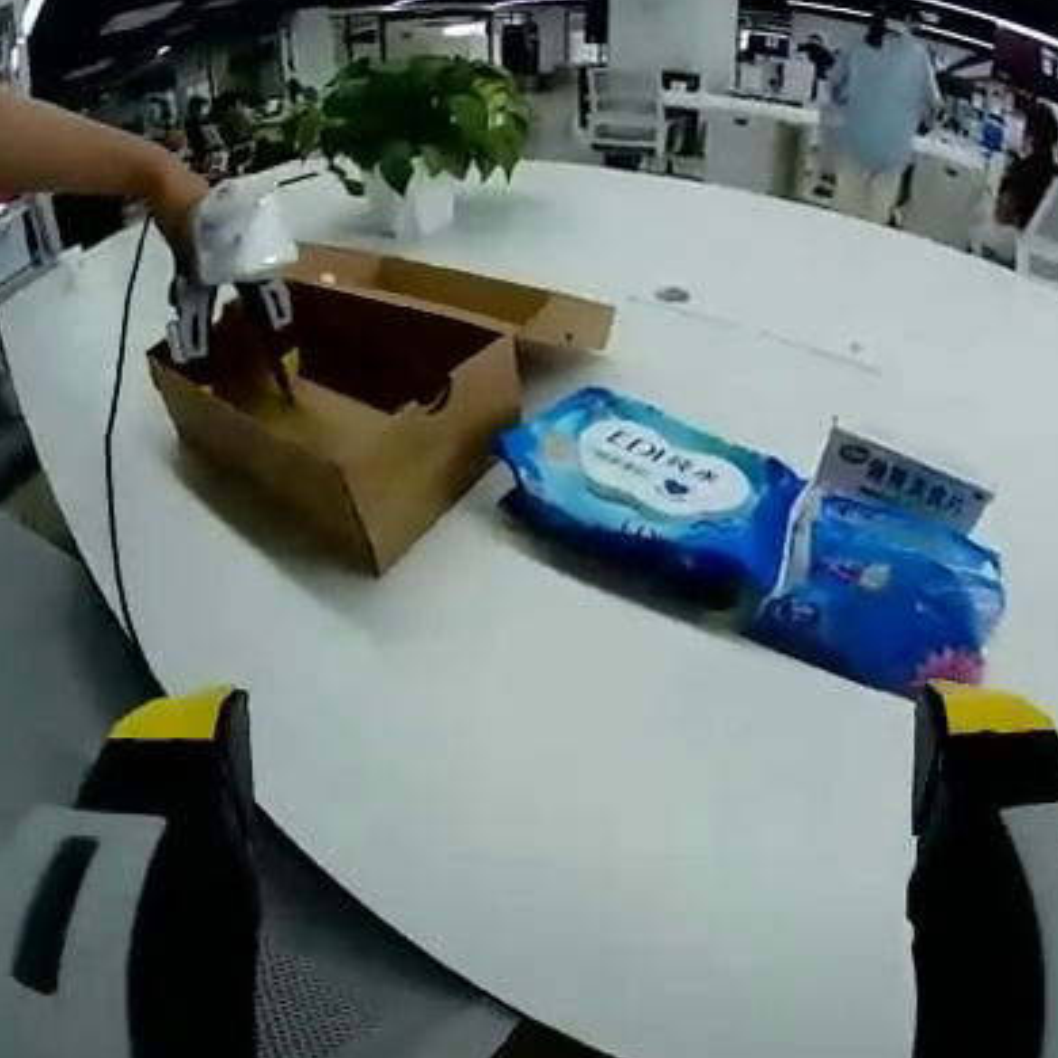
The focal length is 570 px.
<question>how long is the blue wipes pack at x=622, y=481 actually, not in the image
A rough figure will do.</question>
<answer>176 mm.</answer>
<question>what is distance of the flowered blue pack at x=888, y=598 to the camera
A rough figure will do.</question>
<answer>250 mm.</answer>
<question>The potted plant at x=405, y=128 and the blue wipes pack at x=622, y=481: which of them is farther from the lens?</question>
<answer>The potted plant.</answer>
